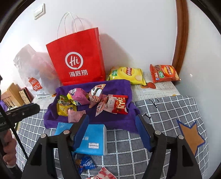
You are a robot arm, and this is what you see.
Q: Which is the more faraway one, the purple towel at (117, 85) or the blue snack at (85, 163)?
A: The purple towel.
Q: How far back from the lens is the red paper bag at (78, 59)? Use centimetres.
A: 31.1 centimeters.
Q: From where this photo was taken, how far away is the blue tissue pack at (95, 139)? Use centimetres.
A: 18.7 centimeters.
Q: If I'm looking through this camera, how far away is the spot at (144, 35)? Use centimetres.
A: 34.8 centimeters.
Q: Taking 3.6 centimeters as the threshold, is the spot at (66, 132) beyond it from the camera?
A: Yes.
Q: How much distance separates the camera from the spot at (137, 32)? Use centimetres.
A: 33.8 centimeters.
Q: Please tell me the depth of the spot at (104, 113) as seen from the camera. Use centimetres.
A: 29.8 centimeters.
